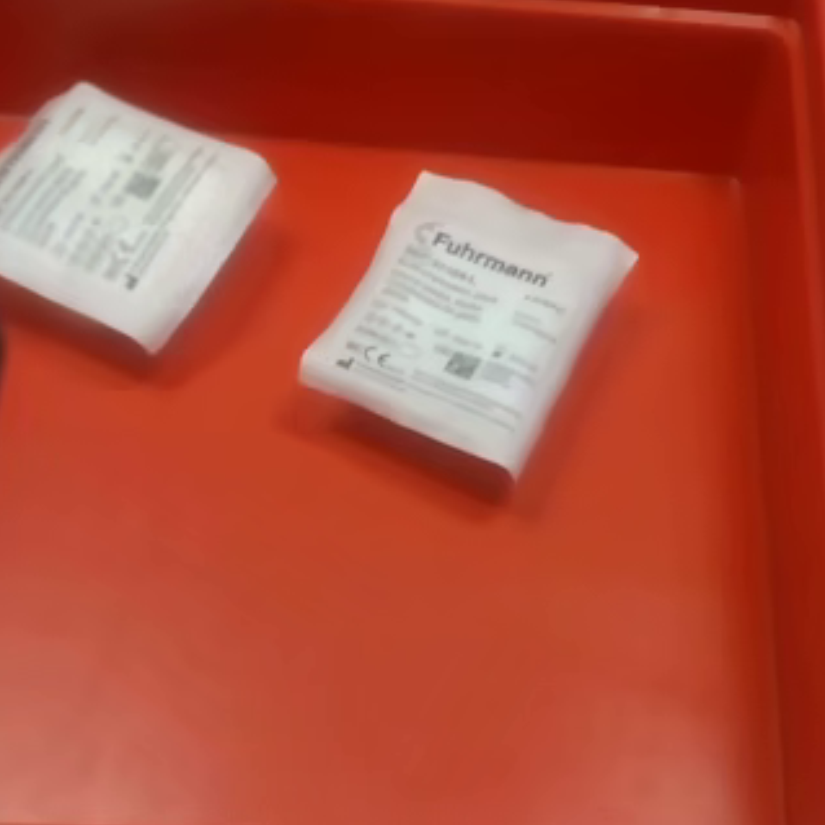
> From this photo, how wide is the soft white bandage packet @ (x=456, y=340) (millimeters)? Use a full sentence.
Edge to edge, the soft white bandage packet @ (x=456, y=340) spans 66 mm.
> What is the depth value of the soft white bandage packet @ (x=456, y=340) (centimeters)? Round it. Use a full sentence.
The z-distance from the camera to the soft white bandage packet @ (x=456, y=340) is 44 cm.
